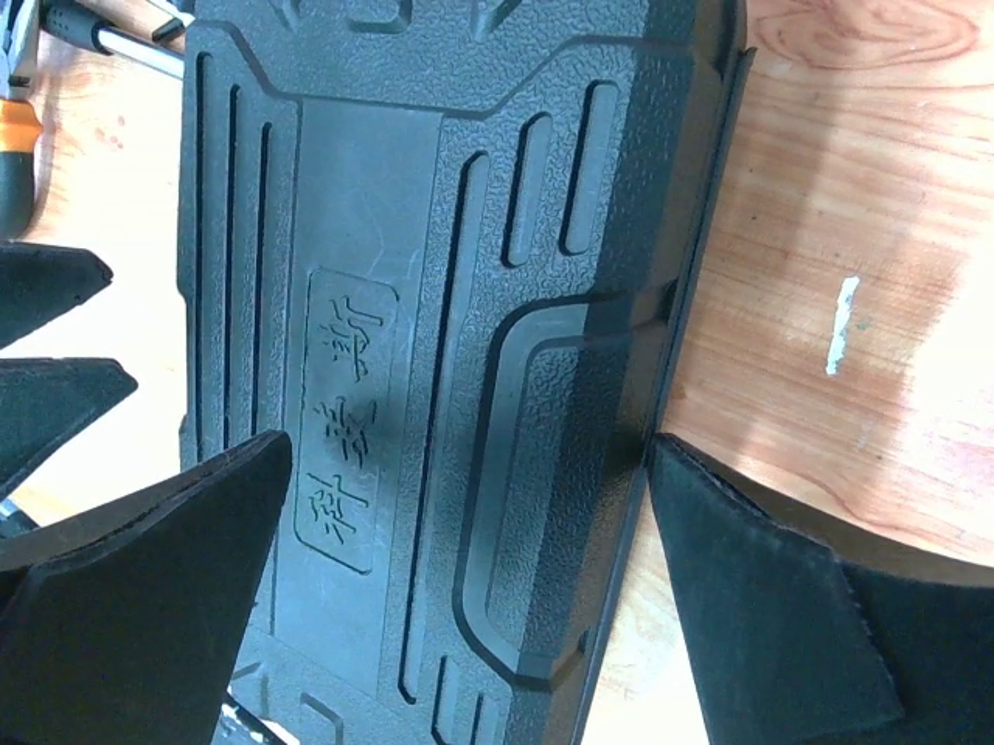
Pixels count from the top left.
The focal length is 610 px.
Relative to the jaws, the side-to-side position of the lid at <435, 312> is 0.6 centimetres to the left.
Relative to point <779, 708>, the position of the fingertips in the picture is higher.
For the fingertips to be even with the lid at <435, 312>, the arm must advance 1.6 centimetres.
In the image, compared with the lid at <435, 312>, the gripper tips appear lower.
